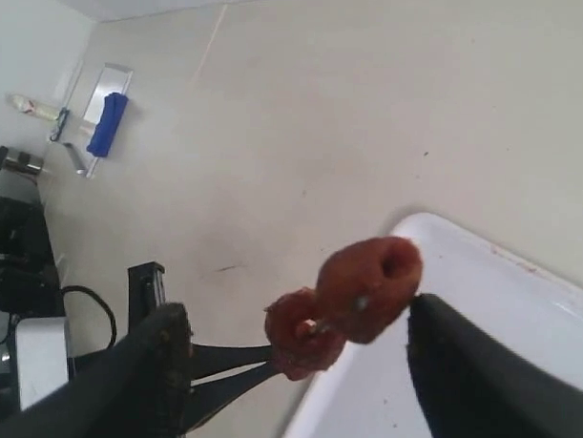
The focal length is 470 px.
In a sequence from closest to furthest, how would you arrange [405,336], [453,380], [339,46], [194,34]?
[453,380] → [405,336] → [339,46] → [194,34]

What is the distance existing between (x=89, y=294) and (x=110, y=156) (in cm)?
35.6

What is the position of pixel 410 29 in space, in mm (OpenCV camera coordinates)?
(110, -175, 429)

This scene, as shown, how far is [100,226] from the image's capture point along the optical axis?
100.8 cm

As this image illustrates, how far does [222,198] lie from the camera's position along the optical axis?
61.8cm

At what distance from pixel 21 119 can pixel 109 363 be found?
2093 mm

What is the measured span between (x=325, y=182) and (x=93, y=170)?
0.92m

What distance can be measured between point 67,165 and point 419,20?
4.379 ft

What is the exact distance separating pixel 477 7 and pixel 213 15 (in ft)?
1.94

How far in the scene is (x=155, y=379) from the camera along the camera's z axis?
95 mm

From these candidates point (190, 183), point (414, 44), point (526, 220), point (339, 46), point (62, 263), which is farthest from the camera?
point (62, 263)

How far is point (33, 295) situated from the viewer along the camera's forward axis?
1.09 metres

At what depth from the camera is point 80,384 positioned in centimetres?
8.2

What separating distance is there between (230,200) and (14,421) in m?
0.53

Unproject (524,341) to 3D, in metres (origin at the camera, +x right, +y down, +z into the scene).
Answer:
(0.133, 0.070, 0.275)

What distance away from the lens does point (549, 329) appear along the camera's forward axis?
0.876 feet

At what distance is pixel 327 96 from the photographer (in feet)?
1.64

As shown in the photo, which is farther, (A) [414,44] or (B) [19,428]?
(A) [414,44]

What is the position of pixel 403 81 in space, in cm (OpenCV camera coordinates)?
(10.0, -12.3, 41.7)

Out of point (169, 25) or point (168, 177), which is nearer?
point (168, 177)

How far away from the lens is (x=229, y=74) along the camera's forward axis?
0.72 m

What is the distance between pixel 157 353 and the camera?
0.10 metres

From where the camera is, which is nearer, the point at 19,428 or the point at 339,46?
the point at 19,428
